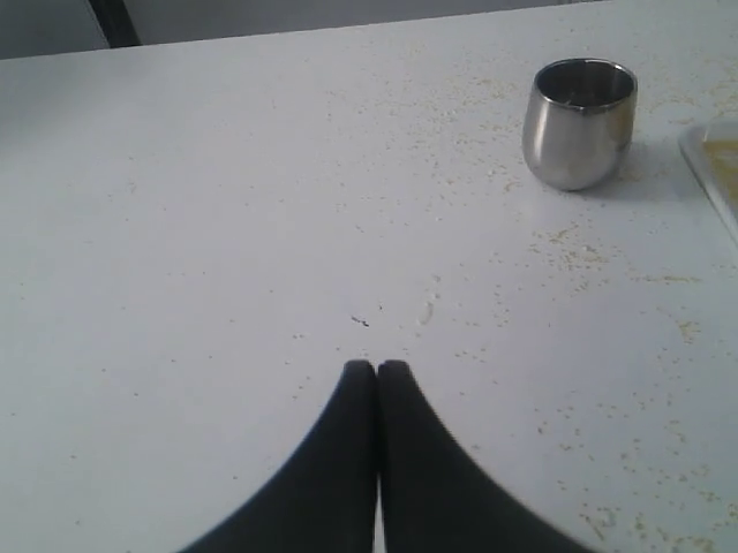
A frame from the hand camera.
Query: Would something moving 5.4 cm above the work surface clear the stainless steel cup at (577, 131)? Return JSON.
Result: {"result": false}
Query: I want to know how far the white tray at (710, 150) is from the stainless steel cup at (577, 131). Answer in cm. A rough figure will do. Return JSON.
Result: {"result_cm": 13}
